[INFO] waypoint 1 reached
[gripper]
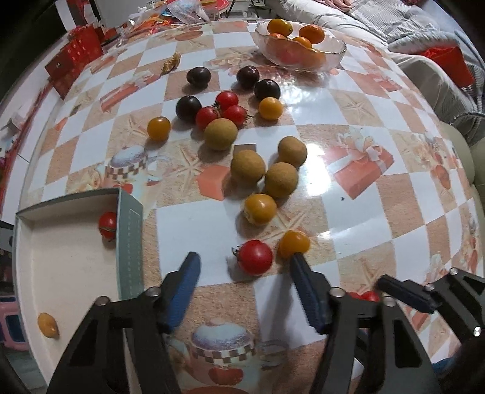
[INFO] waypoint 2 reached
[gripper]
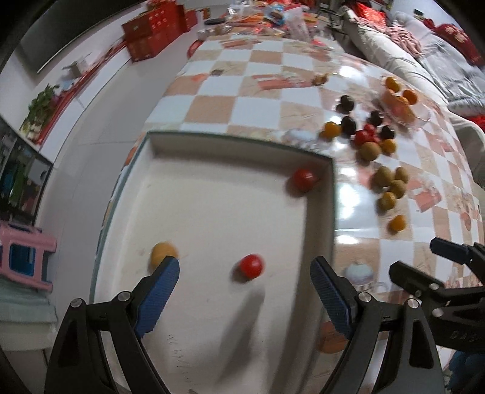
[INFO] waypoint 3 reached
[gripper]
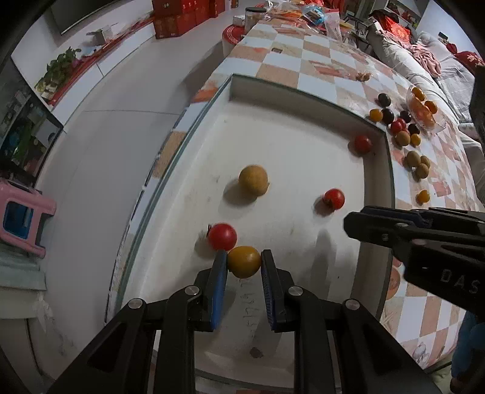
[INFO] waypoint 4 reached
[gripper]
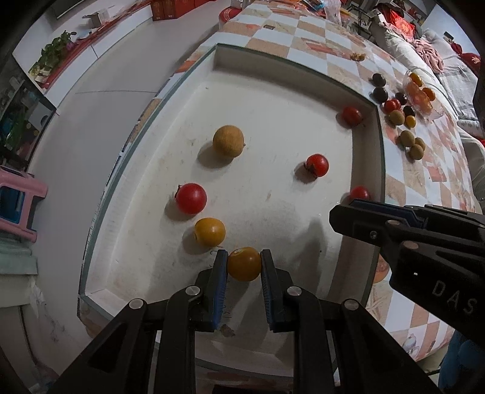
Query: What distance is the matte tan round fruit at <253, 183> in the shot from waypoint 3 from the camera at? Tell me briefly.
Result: 5.9 inches from the camera.
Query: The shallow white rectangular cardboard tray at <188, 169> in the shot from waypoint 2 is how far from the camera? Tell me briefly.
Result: Estimated at 8.1 inches.
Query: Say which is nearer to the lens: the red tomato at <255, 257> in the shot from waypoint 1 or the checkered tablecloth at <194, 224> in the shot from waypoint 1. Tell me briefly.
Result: Should be the red tomato.
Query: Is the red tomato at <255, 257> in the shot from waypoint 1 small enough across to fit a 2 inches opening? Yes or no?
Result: Yes.
